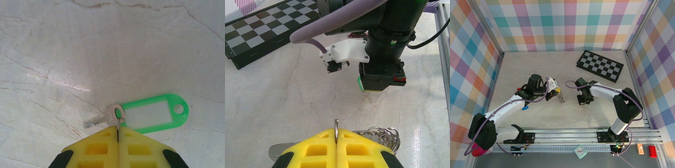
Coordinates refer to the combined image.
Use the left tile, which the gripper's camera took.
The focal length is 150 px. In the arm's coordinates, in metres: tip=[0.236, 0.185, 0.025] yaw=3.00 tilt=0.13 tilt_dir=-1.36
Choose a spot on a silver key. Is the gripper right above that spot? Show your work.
Silver key: pixel (109, 116)
Going straight down, the gripper lands at: (118, 121)
Error right in the image ≈ -0.007 m
Error up in the image ≈ 0.004 m
Image right, in the arm's axes = (cos(yaw), sin(yaw)) = (cos(3.00), sin(3.00)) = (-0.990, 0.141)
Image up, in the arm's axes = (-sin(yaw), cos(yaw)) = (-0.141, -0.990)
Move = error right × image right + error up × image up = -0.007 × (-0.990, 0.141) + 0.004 × (-0.141, -0.990) = (0.006, -0.005) m
Target = tip + move = (0.236, 0.185) + (0.006, -0.005) = (0.242, 0.180) m
Distance to move = √(0.006² + (-0.005)²) = 0.008 m
Lined up (within 0.02 m)? 0.008 < 0.02, so yes
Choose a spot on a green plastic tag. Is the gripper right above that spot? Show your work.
Green plastic tag: pixel (156, 114)
Going straight down, the gripper lands at: (118, 121)
Error right in the image ≈ 0.026 m
Error up in the image ≈ 0.007 m
Image right, in the arm's axes = (cos(yaw), sin(yaw)) = (cos(3.00), sin(3.00)) = (-0.990, 0.141)
Image up, in the arm's axes = (-sin(yaw), cos(yaw)) = (-0.141, -0.990)
Move = error right × image right + error up × image up = 0.026 × (-0.990, 0.141) + 0.007 × (-0.141, -0.990) = (-0.027, -0.003) m
Target = tip + move = (0.236, 0.185) + (-0.027, -0.003) = (0.209, 0.182) m
Distance to move = √((-0.027)² + (-0.003)²) = 0.027 m
Lined up (within 0.02 m)? 0.027 ≥ 0.02, so no
